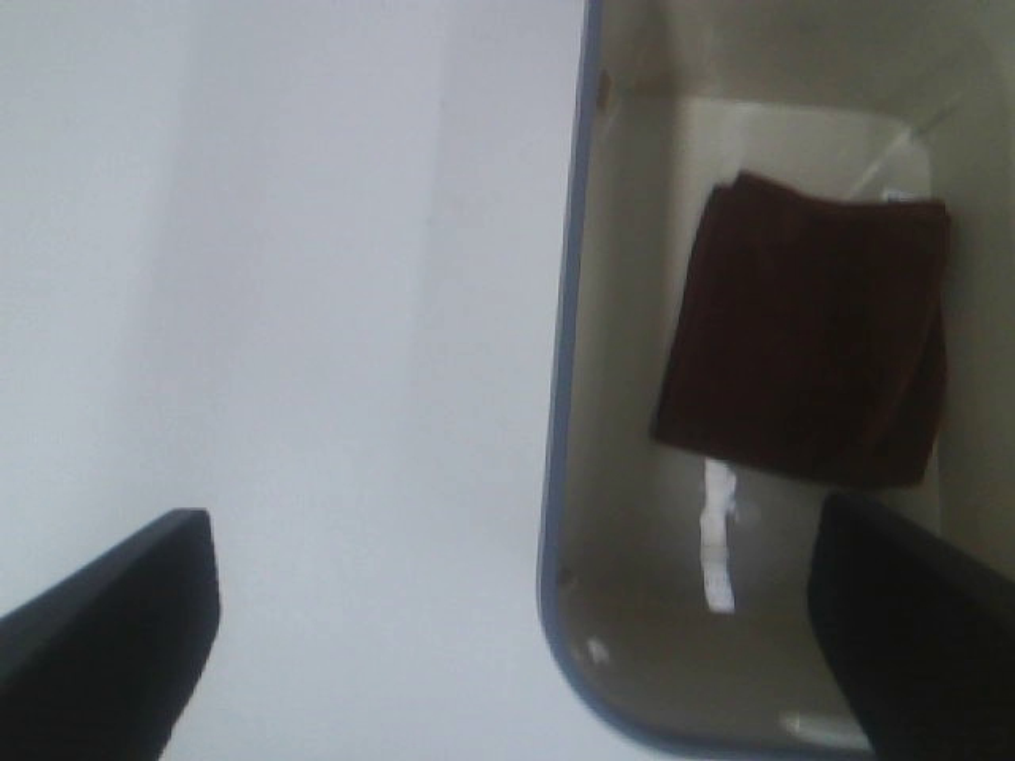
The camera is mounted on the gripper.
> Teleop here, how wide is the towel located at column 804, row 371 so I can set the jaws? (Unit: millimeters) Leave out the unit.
151
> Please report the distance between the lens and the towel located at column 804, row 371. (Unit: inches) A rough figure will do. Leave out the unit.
18
